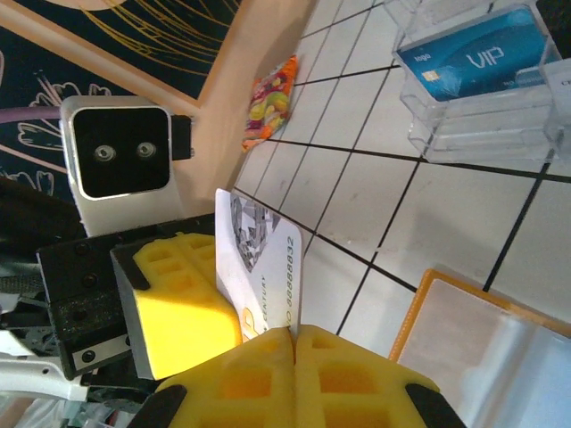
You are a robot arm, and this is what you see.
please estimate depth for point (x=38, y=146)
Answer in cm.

58.1

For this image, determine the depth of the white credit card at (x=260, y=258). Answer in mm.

98

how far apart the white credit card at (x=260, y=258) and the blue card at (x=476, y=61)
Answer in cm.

20.4

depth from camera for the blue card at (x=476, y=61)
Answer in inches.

8.5

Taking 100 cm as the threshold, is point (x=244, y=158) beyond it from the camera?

no

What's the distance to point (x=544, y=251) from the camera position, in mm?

199

